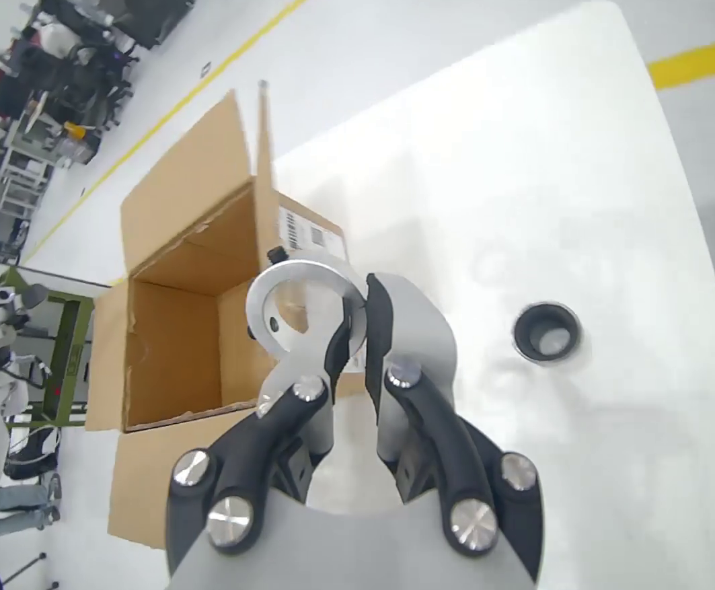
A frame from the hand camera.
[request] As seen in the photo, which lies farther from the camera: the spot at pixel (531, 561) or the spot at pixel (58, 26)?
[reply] spot at pixel (58, 26)
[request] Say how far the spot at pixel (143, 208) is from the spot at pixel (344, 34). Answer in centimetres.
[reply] 179.1
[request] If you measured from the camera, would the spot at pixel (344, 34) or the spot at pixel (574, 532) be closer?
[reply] spot at pixel (574, 532)
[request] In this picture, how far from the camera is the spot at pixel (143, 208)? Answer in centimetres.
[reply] 46.7
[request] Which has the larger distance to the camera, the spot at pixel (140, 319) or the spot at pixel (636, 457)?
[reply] spot at pixel (140, 319)
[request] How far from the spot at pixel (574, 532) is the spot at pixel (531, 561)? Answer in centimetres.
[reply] 31.3
